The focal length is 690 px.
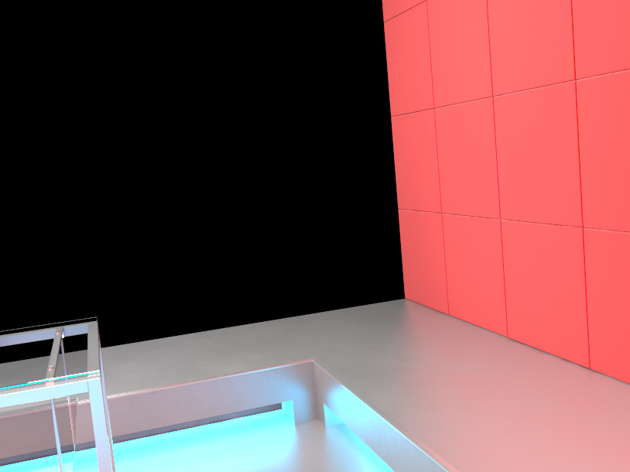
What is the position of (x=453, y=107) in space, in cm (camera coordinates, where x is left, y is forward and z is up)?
(-62, 306, 57)

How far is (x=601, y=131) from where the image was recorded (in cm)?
219

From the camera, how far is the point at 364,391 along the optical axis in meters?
2.38

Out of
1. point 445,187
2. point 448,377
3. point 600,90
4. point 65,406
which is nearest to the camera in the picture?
point 65,406

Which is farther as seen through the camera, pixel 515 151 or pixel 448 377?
pixel 515 151

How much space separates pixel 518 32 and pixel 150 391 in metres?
1.93

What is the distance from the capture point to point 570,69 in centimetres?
230

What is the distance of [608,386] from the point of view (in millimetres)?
2218

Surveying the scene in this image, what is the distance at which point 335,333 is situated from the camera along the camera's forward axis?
319 centimetres

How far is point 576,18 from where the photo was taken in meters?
2.24

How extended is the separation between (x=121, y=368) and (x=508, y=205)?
5.74 ft

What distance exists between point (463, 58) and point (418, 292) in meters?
1.28

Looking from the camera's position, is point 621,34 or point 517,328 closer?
point 621,34

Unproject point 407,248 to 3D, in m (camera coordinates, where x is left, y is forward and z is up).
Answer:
(-0.50, 3.70, -0.07)

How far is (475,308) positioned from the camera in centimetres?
309

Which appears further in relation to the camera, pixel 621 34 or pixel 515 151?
pixel 515 151

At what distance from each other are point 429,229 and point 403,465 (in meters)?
1.60

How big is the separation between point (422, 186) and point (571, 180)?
3.71ft

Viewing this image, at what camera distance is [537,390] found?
224 cm

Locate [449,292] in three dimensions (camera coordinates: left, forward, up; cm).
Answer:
(-65, 331, -27)

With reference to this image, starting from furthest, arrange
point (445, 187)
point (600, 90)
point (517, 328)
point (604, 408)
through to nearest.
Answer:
1. point (445, 187)
2. point (517, 328)
3. point (600, 90)
4. point (604, 408)

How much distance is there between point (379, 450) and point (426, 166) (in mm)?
1597

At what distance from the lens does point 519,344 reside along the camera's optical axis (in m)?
2.76
